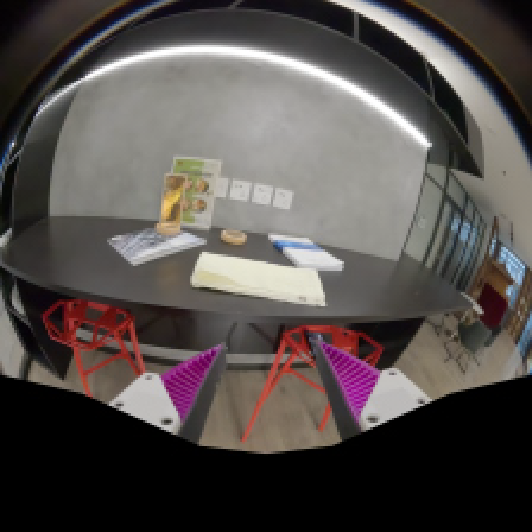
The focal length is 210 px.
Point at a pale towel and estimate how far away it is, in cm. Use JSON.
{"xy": [217, 271], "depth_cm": 50.1}
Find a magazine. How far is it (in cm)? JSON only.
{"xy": [146, 245], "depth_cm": 59.0}
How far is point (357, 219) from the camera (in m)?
1.078
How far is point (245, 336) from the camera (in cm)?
133.1
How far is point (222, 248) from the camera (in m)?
0.736
